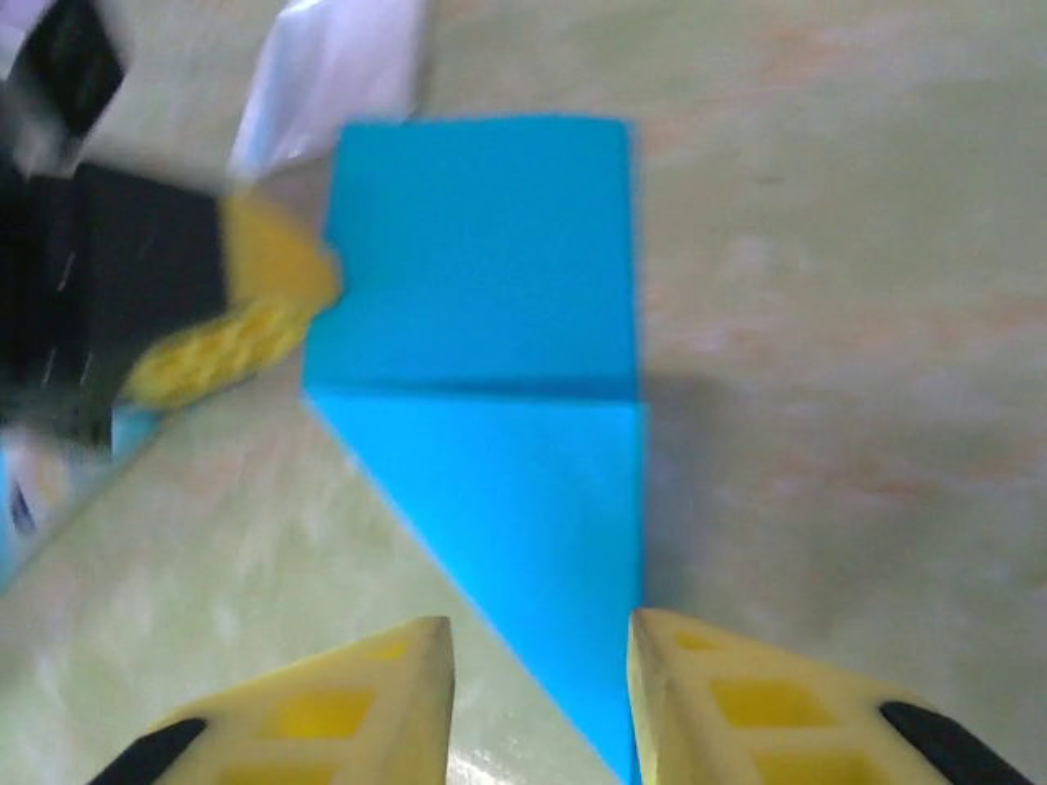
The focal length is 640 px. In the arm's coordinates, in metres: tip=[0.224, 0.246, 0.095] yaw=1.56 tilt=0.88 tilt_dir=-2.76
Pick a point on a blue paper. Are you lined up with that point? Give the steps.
Blue paper: at (470, 367)
Spot straight below the gripper: (680, 635)
Offset right in the image ≈ -0.045 m
Offset up in the image ≈ 0.074 m
Image right, in the arm's axes = (cos(yaw), sin(yaw)) = (cos(1.56), sin(1.56)) = (0.011, 1.000)
Image up, in the arm's axes = (-sin(yaw), cos(yaw)) = (-1.000, 0.011)
Move = offset right · image right + offset up · image up = -0.045 · (0.011, 1.000) + 0.074 · (-1.000, 0.011) = (-0.074, -0.044) m
Target = tip + move = (0.224, 0.246) + (-0.074, -0.044) = (0.150, 0.202) m
Distance to move = √((-0.074)² + (-0.044)²) = 0.086 m
Lined up (within 0.02 m)? 0.086 ≥ 0.02, so no
